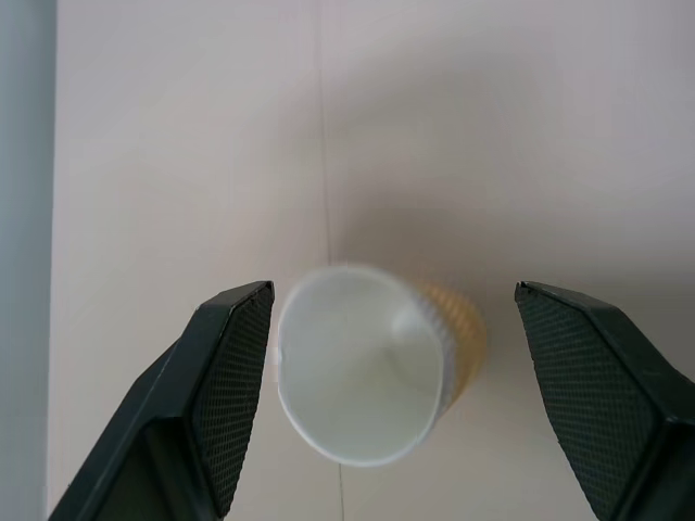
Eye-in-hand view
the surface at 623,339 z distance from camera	0.069 m
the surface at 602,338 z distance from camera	0.070 m
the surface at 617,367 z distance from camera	0.066 m
